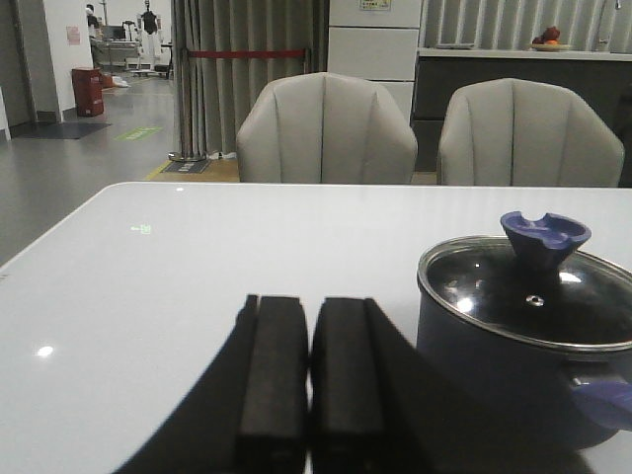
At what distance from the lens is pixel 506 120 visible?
135.4cm

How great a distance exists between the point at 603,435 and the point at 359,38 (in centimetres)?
301.5

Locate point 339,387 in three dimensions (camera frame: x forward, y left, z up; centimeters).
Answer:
(8.6, -0.4, -3.1)

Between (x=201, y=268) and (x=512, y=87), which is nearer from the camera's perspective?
(x=201, y=268)

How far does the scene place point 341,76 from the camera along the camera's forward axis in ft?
4.567

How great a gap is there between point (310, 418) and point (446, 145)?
1.238 metres

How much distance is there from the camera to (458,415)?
0.235ft

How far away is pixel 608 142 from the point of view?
4.089ft

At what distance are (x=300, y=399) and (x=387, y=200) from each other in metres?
0.764

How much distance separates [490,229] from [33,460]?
61.8 centimetres

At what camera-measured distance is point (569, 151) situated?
1.310m

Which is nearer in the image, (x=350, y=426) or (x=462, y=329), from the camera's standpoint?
(x=350, y=426)

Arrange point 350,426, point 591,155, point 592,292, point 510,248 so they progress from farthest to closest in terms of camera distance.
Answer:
point 591,155
point 510,248
point 592,292
point 350,426

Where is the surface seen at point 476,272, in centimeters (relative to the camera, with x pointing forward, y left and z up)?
(38.5, -12.6, -4.5)

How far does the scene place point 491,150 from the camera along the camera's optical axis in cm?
134.8

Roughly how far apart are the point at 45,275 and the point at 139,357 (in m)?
0.212

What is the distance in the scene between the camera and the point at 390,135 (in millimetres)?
1297

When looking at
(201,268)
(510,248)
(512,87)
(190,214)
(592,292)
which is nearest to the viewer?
(592,292)

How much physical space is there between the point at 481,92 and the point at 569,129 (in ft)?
0.823

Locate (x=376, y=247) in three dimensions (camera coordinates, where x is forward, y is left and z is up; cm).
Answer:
(65.3, -8.1, -4.4)

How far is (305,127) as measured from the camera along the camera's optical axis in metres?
1.364

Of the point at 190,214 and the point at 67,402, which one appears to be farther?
the point at 190,214

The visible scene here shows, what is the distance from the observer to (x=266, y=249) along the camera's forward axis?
2.092 feet
